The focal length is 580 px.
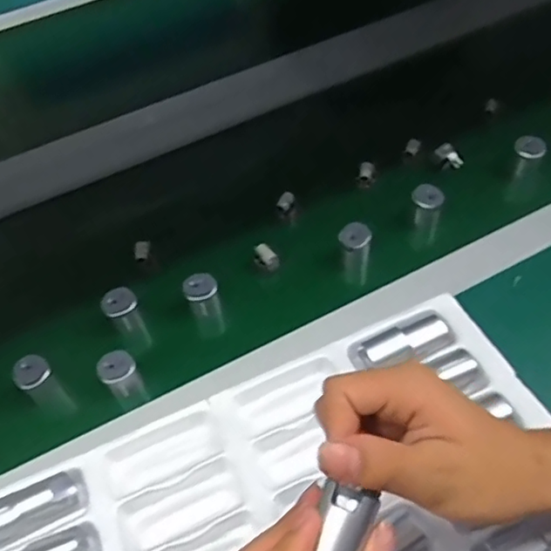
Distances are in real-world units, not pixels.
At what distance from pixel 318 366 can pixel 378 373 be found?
20.1 cm

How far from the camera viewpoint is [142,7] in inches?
58.37

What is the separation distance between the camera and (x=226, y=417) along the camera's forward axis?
46.8cm

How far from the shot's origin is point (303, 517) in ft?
0.88

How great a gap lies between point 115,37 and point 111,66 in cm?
8.8

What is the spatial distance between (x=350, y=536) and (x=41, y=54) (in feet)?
5.25

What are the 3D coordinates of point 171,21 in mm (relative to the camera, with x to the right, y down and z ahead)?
(-275, -672, 1544)

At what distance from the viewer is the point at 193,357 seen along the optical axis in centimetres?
57.4

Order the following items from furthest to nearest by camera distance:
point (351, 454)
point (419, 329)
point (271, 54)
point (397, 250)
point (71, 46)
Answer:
point (271, 54), point (71, 46), point (397, 250), point (419, 329), point (351, 454)

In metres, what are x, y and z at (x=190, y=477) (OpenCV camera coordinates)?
(-0.066, 0.156, 0.452)

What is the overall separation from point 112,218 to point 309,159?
0.41 m

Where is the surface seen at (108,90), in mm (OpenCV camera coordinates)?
(-470, -522, 1645)

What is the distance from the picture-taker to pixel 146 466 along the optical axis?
0.46m

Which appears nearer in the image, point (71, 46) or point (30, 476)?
point (30, 476)

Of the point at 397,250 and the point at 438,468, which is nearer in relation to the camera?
the point at 438,468

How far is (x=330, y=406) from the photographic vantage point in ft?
0.97

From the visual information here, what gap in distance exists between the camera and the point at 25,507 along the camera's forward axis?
1.385 ft

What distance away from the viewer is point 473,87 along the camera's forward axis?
1268 millimetres

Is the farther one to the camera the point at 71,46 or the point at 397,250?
the point at 71,46

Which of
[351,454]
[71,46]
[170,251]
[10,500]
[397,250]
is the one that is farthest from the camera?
[71,46]

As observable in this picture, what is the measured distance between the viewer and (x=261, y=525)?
0.43m

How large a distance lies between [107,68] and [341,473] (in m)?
1.59

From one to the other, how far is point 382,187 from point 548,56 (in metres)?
0.60
